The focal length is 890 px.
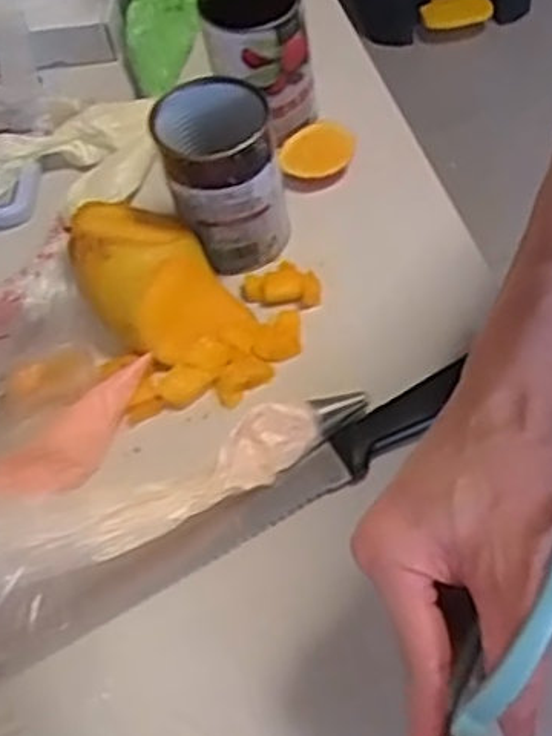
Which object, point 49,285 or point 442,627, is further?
point 49,285

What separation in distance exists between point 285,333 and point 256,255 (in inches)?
2.59

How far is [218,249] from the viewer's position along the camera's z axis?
23.06 inches

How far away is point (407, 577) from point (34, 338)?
0.30 m

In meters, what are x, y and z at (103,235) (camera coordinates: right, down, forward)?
(-0.106, -0.083, 0.554)

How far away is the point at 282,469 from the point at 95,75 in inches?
16.79

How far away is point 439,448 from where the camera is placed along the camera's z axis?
352 millimetres

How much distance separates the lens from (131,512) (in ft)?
1.57

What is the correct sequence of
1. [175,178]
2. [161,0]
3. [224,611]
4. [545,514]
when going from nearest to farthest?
[545,514] → [224,611] → [175,178] → [161,0]

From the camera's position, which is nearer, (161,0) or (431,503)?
(431,503)

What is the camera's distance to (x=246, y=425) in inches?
19.91

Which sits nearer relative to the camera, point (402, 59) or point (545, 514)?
point (545, 514)

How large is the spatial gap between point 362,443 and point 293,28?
289 millimetres

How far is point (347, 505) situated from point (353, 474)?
0.02m

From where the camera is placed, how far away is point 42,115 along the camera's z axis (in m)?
0.68

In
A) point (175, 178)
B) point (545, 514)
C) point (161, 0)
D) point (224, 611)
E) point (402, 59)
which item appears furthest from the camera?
point (402, 59)

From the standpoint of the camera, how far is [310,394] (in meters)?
0.55

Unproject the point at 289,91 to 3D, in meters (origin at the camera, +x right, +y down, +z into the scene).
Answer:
(0.009, -0.201, 0.634)

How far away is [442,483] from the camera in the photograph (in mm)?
345

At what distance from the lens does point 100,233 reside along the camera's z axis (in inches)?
21.80

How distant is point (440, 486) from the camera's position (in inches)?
13.57

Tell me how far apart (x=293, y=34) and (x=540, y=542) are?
40.4 centimetres

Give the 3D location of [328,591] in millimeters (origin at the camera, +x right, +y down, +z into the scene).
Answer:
(28, 116, 475)
